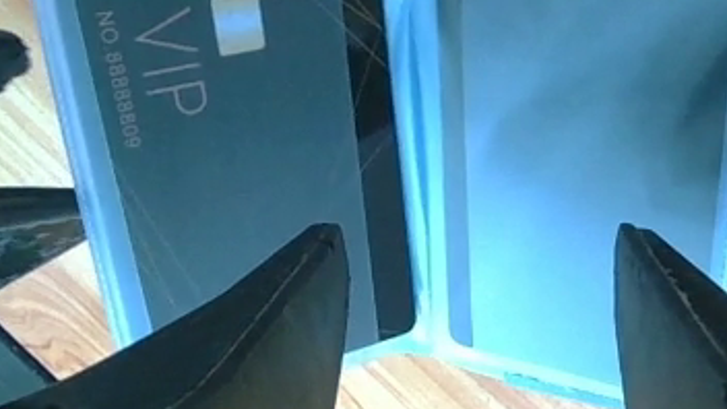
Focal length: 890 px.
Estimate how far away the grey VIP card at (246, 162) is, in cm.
16.7
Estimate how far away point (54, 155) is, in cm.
24.5
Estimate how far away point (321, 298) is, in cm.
12.7
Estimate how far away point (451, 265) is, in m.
0.186
